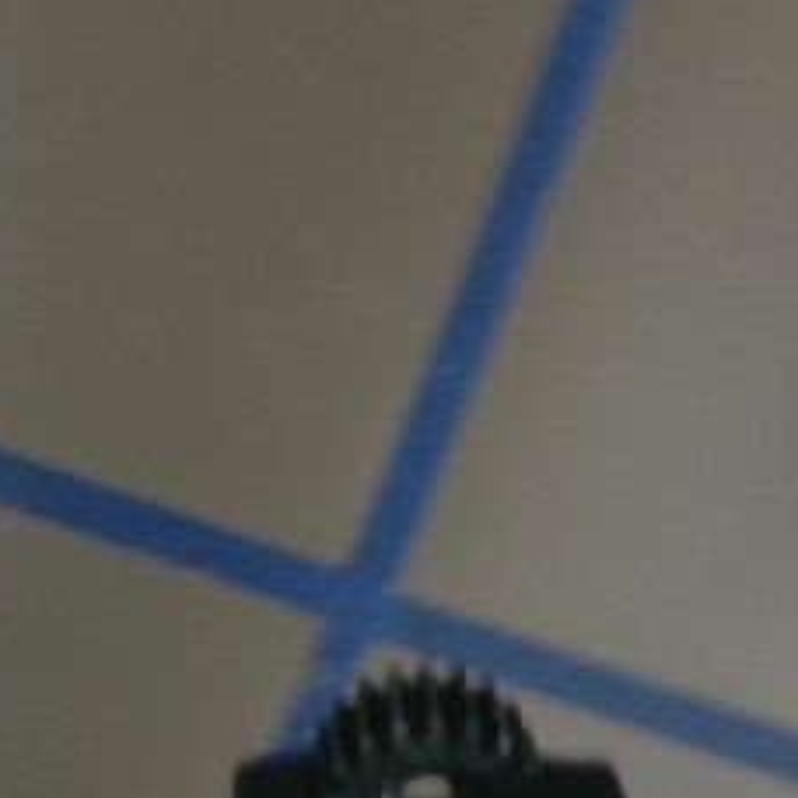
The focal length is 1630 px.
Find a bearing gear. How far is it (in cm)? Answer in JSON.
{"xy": [425, 761], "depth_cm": 15.2}
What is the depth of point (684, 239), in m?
0.289
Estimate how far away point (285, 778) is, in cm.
15.3
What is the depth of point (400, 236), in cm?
28.5
